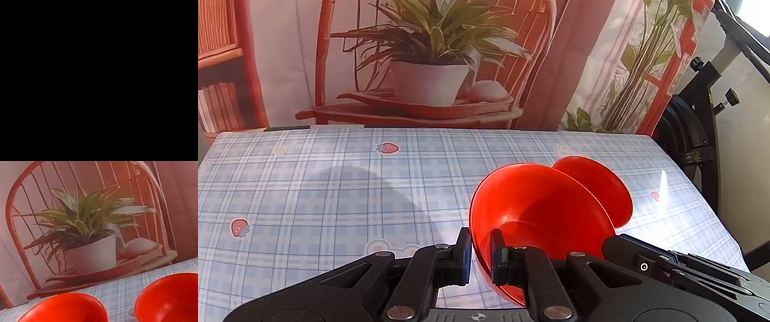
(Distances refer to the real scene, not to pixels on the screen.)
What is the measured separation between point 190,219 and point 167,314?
309mm

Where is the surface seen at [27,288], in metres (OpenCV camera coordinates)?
(-0.222, 0.140, 0.598)

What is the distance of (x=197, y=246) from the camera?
520 mm

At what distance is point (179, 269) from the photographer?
1.268 feet

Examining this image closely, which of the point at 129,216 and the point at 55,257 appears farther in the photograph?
the point at 55,257

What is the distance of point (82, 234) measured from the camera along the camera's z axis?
51.8 centimetres

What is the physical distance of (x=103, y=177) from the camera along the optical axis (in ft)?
1.53

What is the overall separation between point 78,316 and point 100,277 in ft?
1.18

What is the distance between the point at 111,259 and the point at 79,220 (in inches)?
5.23

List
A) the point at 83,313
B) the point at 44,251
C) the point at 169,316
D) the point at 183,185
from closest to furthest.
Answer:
the point at 83,313, the point at 169,316, the point at 183,185, the point at 44,251

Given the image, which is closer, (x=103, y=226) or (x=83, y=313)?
(x=83, y=313)

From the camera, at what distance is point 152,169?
17.76 inches

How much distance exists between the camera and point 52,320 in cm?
20.1

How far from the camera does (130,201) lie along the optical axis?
0.48m

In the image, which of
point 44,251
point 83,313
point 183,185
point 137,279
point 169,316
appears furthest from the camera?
point 44,251

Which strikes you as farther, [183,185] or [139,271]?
[139,271]

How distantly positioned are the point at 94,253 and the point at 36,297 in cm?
24.4

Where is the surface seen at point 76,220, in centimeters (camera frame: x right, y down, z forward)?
(-5.4, -5.4, 50.8)

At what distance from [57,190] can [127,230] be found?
19.8 cm

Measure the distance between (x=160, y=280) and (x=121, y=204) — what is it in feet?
0.82

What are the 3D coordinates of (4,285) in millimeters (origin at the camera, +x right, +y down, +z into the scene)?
(-301, 128, 591)

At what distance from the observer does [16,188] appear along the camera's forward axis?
1.582 ft

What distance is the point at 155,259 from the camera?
1.761 feet
